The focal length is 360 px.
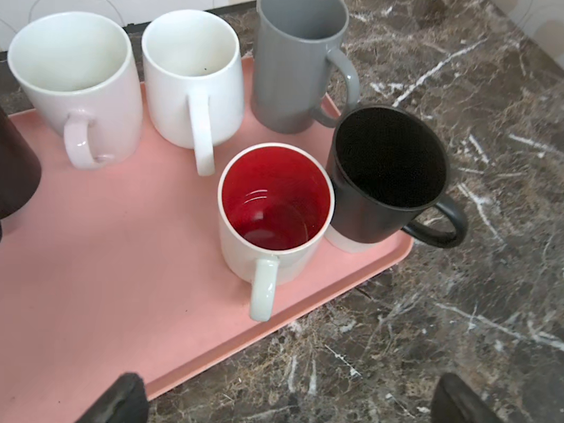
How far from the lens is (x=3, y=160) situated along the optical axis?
26.9 cm

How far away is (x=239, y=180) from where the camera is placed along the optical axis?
27.7cm

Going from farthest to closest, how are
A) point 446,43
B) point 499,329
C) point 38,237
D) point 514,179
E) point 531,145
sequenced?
point 446,43 → point 531,145 → point 514,179 → point 499,329 → point 38,237

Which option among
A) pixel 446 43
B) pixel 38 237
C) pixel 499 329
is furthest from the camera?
pixel 446 43

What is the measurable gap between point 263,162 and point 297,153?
0.028 metres

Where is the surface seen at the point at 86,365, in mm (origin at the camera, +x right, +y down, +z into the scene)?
(-141, 103, 265)

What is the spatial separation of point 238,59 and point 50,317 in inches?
9.51

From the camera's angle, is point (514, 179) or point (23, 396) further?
point (514, 179)

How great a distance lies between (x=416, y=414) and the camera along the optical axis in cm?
28.4

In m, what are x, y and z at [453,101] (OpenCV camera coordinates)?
(0.218, -0.131, 0.439)

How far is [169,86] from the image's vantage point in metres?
0.285

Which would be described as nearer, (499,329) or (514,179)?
(499,329)

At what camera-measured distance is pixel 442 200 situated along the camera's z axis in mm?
257

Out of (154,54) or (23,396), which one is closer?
(23,396)

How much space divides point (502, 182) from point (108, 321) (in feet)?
1.351

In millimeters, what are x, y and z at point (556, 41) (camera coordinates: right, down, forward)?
(449, -260, 557)

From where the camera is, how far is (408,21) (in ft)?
1.633

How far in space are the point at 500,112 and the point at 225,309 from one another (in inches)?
15.96

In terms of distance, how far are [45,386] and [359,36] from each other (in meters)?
0.481

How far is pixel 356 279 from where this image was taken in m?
0.316

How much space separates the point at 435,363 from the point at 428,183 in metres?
0.142

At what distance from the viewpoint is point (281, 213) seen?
31.5 centimetres

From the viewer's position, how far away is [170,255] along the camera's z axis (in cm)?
30.7
